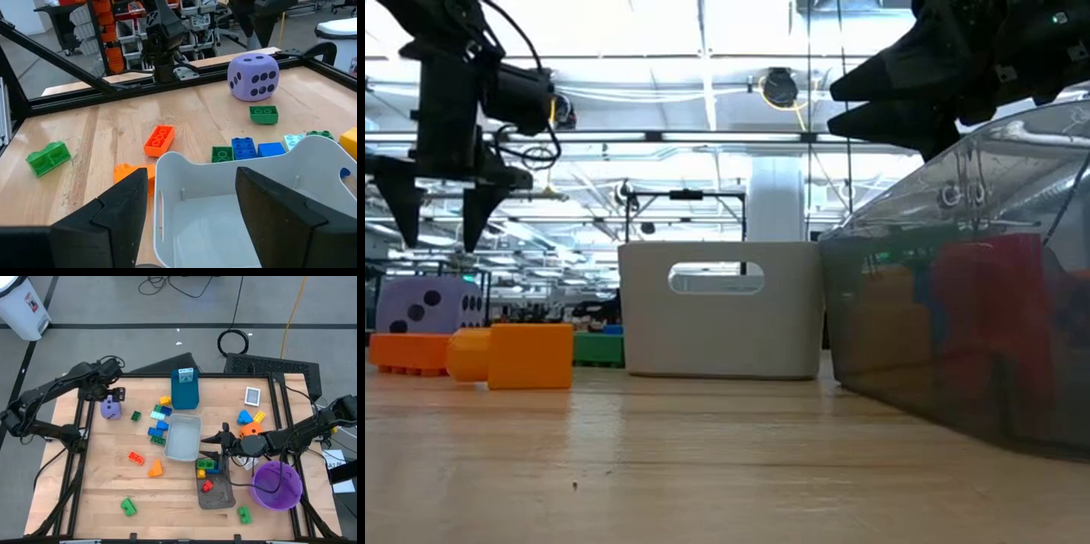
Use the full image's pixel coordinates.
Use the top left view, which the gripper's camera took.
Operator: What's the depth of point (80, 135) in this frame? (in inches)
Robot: about 18.9 inches
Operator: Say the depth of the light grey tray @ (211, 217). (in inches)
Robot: about 11.4 inches
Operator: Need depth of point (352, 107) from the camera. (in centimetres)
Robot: about 45.8 centimetres
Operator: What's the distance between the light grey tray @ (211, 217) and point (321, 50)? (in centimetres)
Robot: about 56.6 centimetres
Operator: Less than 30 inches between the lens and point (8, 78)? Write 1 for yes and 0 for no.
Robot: 1
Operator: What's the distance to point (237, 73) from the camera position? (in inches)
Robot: about 19.1 inches
